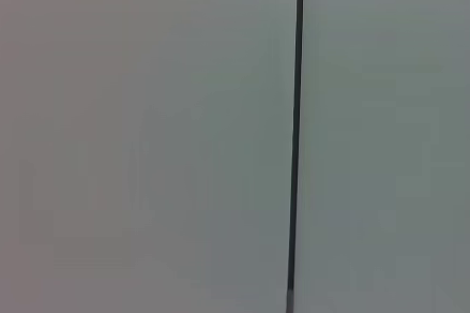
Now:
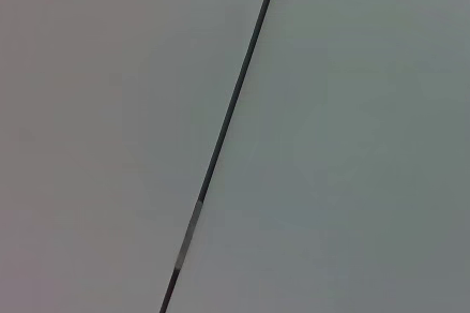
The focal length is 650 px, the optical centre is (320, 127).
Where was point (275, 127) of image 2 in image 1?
[343, 190]
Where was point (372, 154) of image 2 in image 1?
[451, 188]
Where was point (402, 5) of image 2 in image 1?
[434, 27]
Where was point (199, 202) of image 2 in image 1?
[290, 290]
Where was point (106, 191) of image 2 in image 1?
[196, 305]
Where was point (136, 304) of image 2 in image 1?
out of view
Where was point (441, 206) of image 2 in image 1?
out of view
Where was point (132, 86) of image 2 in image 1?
[191, 193]
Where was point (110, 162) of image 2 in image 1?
[192, 275]
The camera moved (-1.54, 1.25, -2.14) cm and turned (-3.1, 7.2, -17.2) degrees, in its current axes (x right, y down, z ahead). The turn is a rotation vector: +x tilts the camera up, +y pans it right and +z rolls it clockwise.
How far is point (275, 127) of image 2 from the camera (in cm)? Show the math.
Same point in image 1: (343, 190)
Lens distortion: small
Corrected for the turn = (343, 190) rotated by (3.1, -7.2, 17.2) degrees = (248, 147)
Parallax in x = 248 − 275 = -27 px
Pixels from centre = 248 − 320 = -72 px
Depth = (focal length × move right − pixels from centre × move ahead) / parallax = (650 × (-1.54) − (-72) × (-2.14)) / (-27) = (-1001 − 154.08) / (-27) = -1155.08 / (-27) = 42.8 cm
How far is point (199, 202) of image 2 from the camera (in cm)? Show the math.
Same point in image 1: (290, 290)
Lens distortion: small
Corrected for the turn = (290, 290) rotated by (3.1, -7.2, 17.2) degrees = (167, 228)
Parallax in x = 167 − 199 = -32 px
Pixels from centre = 167 − 320 = -153 px
Depth = (focal length × move right − pixels from centre × move ahead) / parallax = (650 × (-1.54) − (-153) × (-2.14)) / (-32) = (-1001 − 327.42) / (-32) = -1328.42 / (-32) = 41.5 cm
